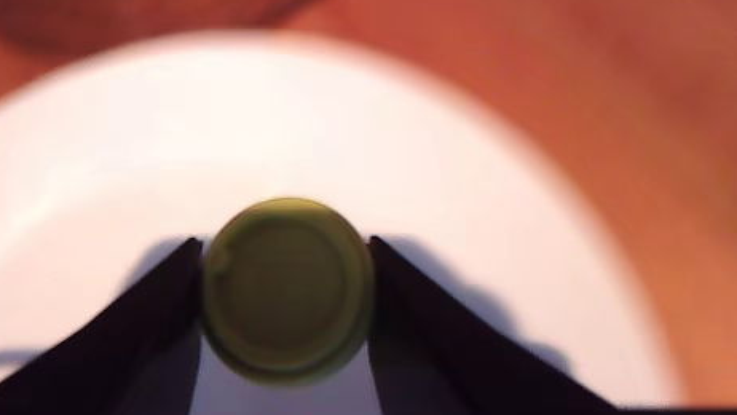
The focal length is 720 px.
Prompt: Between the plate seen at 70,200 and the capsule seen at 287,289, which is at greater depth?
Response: the plate

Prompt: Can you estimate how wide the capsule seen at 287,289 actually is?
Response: ~1.1 in

